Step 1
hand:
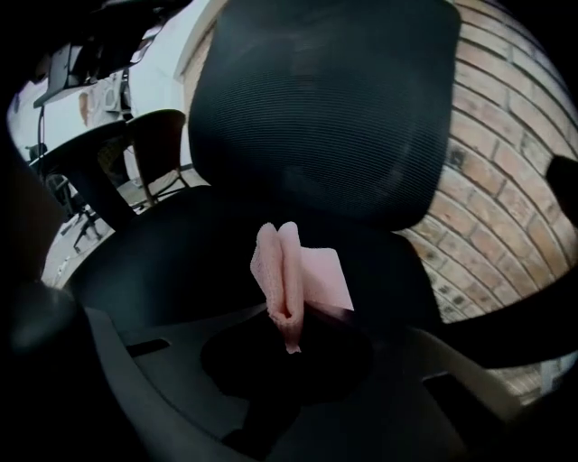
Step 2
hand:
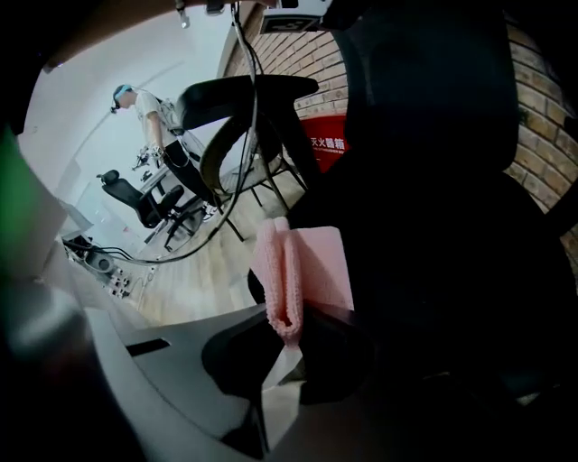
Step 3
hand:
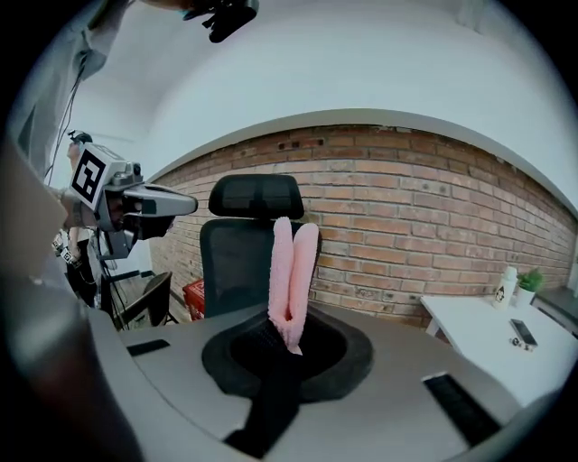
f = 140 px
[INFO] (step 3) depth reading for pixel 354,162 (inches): 21
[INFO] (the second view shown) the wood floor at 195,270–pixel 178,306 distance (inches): 11
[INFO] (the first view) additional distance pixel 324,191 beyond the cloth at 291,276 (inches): 4
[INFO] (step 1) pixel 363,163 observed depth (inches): 6
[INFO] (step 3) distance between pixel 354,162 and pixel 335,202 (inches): 8
